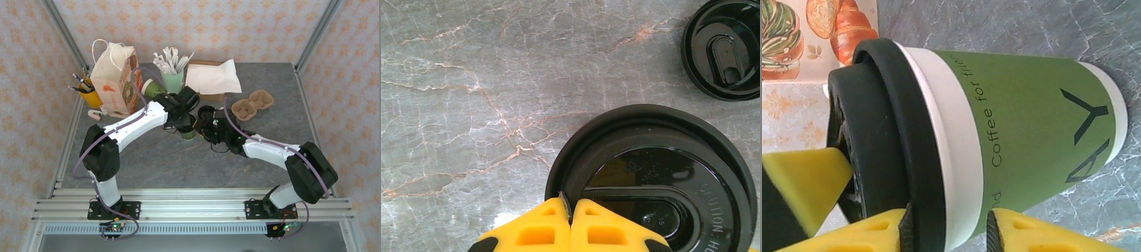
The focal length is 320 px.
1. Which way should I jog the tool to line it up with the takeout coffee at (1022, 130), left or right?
right
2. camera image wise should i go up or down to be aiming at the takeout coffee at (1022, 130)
up
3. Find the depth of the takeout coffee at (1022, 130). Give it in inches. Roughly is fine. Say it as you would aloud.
five inches
